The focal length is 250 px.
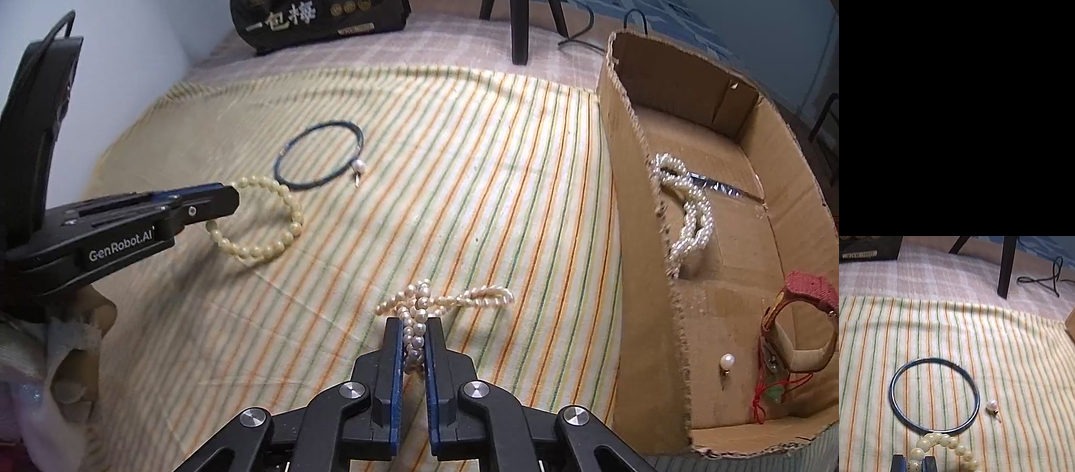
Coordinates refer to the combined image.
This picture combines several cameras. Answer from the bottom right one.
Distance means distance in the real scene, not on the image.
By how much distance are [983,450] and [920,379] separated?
0.073 m

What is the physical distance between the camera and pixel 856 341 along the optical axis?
19.6 cm

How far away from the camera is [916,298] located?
26.5 centimetres

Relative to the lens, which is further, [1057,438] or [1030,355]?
[1030,355]

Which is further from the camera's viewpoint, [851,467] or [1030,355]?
[1030,355]

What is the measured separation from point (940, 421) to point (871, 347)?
3.33 inches

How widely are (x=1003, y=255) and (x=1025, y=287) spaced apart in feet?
0.247

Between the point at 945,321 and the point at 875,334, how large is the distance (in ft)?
0.235

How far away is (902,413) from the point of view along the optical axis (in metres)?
0.164

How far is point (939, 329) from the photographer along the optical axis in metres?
0.233

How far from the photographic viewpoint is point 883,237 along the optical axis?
0.292 meters

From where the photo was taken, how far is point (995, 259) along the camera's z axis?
0.428 metres

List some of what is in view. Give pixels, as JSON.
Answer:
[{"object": "cream bead bracelet", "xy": [953, 452]}]

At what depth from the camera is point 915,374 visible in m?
0.191

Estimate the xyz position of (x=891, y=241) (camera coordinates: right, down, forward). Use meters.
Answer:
(-0.079, -0.156, 0.302)

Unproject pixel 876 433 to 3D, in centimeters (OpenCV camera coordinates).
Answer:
(-5.2, 5.1, 14.8)

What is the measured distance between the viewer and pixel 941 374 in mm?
199

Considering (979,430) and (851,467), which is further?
(979,430)
